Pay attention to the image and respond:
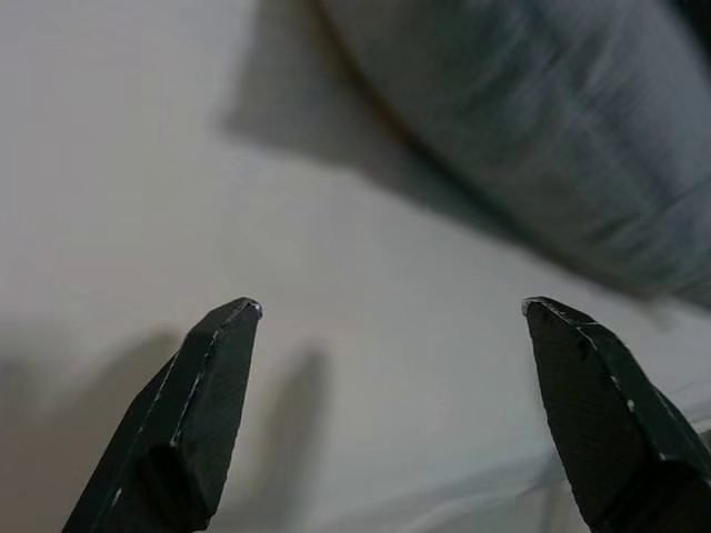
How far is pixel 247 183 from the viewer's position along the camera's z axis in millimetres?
198

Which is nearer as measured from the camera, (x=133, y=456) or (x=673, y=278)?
(x=133, y=456)

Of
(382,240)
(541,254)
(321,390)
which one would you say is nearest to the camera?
(321,390)

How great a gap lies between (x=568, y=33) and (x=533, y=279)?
0.169m

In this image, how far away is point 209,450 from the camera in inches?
3.02

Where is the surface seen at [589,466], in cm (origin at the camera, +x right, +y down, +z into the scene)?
(4.0, 3.5, 7.8)

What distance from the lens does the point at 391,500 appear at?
185 millimetres

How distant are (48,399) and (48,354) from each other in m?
0.013

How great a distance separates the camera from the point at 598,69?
163 mm

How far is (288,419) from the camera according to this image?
0.168 m

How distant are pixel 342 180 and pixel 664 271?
22.5 centimetres

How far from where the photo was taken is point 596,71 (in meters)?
0.164

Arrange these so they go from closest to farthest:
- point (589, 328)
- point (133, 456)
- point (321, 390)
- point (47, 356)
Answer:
point (133, 456) < point (589, 328) < point (47, 356) < point (321, 390)

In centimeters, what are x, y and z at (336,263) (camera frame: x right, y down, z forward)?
(-1.1, -0.1, 20.6)

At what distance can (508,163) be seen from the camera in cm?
20.2

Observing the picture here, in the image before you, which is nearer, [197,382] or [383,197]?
[197,382]

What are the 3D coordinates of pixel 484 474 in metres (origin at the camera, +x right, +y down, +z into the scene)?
(0.063, 0.105, 0.225)

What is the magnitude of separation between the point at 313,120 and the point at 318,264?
84 millimetres

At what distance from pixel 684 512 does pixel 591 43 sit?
14.9 centimetres

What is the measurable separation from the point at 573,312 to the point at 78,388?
13.4 centimetres

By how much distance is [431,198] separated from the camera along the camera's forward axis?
0.263 m

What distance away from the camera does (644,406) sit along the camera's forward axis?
69 millimetres

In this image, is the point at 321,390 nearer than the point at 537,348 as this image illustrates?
No
